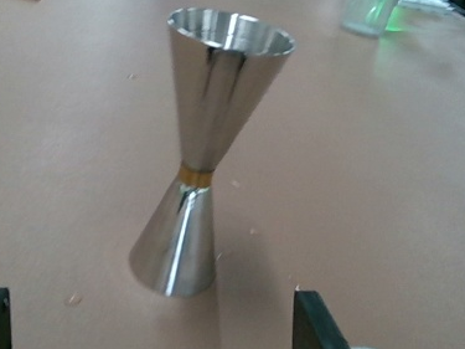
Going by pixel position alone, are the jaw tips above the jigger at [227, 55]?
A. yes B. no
B.
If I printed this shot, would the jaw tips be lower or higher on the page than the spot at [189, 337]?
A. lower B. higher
B.
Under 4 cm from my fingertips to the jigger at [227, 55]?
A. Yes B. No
B.
